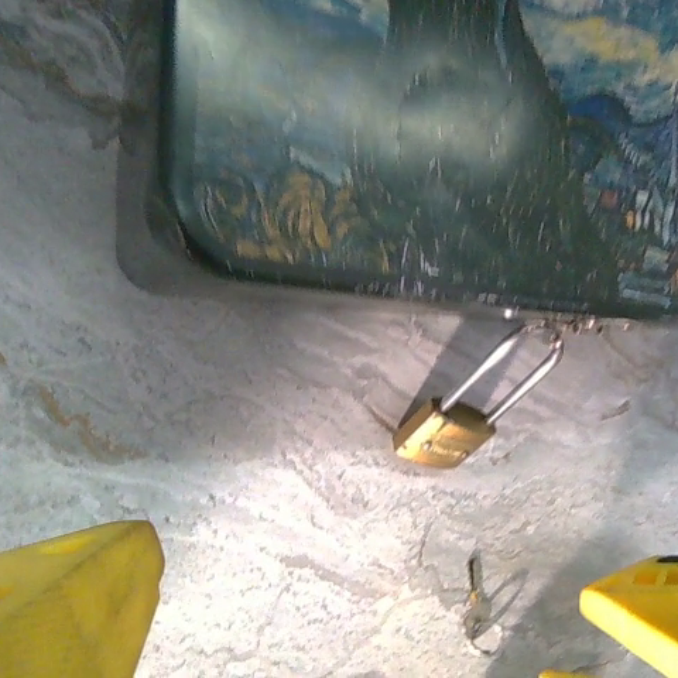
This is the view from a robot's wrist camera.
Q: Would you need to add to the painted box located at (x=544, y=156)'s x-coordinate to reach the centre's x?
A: no
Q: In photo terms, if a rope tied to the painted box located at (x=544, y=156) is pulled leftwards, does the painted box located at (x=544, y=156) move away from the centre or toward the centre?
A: toward the centre
